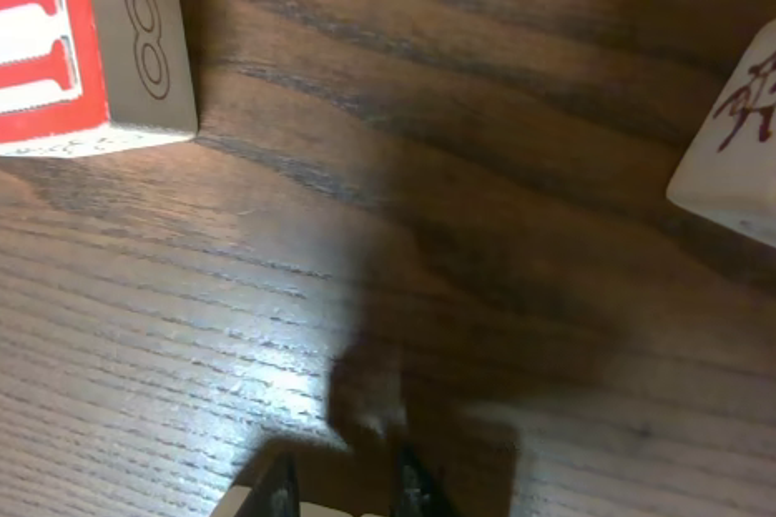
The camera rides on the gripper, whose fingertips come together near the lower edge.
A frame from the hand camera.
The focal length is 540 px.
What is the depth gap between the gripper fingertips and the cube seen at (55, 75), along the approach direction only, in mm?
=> 9 mm
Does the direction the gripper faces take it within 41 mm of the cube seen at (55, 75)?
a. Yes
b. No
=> b.
